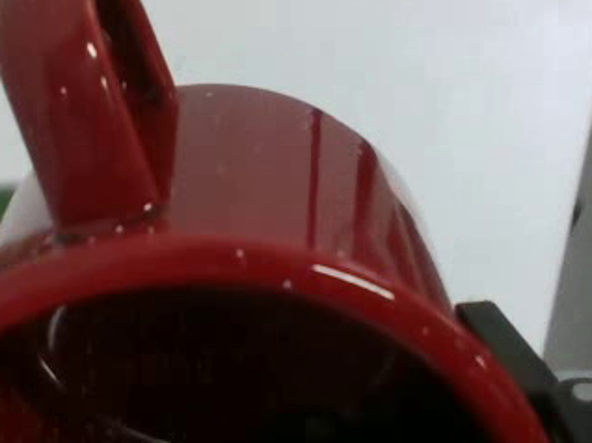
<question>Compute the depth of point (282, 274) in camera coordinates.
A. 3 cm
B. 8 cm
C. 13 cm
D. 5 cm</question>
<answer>C.</answer>
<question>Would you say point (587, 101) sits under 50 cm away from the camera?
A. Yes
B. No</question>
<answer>B.</answer>
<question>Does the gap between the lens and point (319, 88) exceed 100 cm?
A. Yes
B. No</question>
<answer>B.</answer>
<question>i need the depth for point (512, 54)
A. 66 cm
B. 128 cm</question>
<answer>A.</answer>
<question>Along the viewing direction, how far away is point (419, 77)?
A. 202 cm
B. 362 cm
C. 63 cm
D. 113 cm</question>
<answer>C.</answer>
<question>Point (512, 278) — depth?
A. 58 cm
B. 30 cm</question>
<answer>A.</answer>
